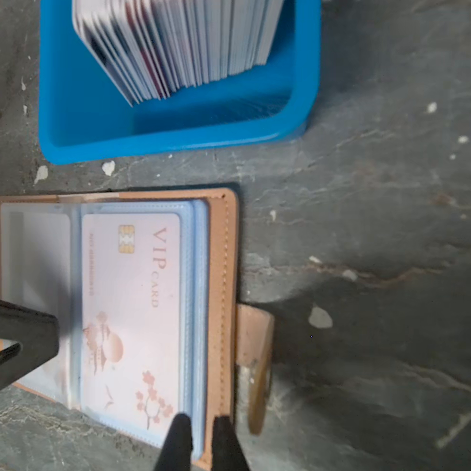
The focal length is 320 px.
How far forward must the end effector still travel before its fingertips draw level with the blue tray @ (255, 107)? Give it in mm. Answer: 62 mm or so.
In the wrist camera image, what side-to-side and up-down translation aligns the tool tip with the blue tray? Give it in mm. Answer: Approximately 17 mm to the right and 78 mm up.
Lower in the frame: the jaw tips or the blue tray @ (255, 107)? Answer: In the frame, the jaw tips appear lower than the blue tray @ (255, 107).
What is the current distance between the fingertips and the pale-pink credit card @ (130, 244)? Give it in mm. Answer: 75 mm from the fingertips.
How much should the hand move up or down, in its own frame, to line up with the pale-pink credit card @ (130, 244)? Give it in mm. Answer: For the arm to point straight at the pale-pink credit card @ (130, 244), its up/down shift in gripper coordinates is 27 mm up.
